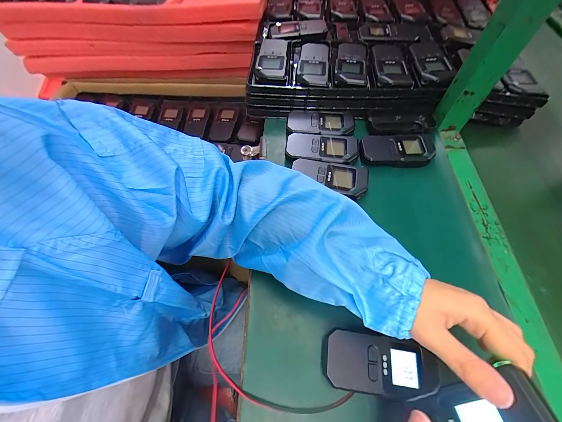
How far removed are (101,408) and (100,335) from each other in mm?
85

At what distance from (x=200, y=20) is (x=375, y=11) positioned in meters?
0.37

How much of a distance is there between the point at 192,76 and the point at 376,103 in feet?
1.47

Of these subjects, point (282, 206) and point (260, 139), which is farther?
point (260, 139)

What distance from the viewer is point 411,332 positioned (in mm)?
208

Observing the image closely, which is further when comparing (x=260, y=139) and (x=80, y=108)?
(x=260, y=139)

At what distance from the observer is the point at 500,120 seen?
44.6 cm

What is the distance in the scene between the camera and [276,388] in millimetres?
265

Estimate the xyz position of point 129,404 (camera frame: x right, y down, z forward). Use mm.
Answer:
(-161, 206, 265)

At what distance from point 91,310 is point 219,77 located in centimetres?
59.3

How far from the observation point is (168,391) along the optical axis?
1.074 feet

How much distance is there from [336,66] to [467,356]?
450mm

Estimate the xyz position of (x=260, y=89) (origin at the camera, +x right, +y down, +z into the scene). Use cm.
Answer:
(-3.6, -21.1, 43.4)

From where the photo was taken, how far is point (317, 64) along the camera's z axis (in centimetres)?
44.6

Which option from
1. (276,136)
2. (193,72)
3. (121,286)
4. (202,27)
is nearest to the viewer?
(121,286)

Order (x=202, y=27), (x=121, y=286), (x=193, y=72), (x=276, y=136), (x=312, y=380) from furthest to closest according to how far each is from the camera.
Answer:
(x=193, y=72)
(x=202, y=27)
(x=276, y=136)
(x=312, y=380)
(x=121, y=286)

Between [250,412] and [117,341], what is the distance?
0.491 ft

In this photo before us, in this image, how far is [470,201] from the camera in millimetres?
369

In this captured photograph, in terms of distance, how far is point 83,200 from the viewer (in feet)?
0.56

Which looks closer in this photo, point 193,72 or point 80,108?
point 80,108

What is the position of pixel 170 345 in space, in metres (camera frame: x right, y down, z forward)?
(-0.135, 0.163, 0.303)

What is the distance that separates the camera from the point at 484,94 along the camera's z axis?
375mm

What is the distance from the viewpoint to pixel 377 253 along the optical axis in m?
0.25
